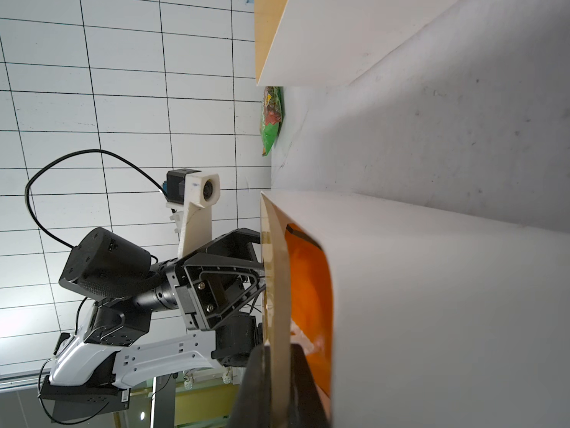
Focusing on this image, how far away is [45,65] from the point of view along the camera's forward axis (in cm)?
57.6

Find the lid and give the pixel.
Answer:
(277, 269)

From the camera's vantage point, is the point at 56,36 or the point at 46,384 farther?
the point at 56,36

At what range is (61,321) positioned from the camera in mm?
708

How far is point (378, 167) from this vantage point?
0.22 metres

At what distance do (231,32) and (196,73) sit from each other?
0.439ft

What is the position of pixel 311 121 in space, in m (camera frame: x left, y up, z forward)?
(-0.038, 0.127, 0.381)

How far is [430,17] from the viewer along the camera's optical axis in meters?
0.16

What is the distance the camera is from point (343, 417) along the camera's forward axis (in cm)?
6.7

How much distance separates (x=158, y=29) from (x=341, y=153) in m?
0.61

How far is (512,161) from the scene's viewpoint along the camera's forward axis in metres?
0.12

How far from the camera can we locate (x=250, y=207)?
0.77 m

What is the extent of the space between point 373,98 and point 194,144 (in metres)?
0.57

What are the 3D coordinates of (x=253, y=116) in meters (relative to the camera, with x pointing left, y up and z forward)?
(0.090, 0.252, 0.714)

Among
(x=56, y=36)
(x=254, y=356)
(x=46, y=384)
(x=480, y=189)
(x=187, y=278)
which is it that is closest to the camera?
(x=254, y=356)

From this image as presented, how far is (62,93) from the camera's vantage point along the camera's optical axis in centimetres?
59.6

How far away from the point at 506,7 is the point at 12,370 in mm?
1161

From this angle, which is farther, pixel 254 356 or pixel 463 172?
pixel 463 172
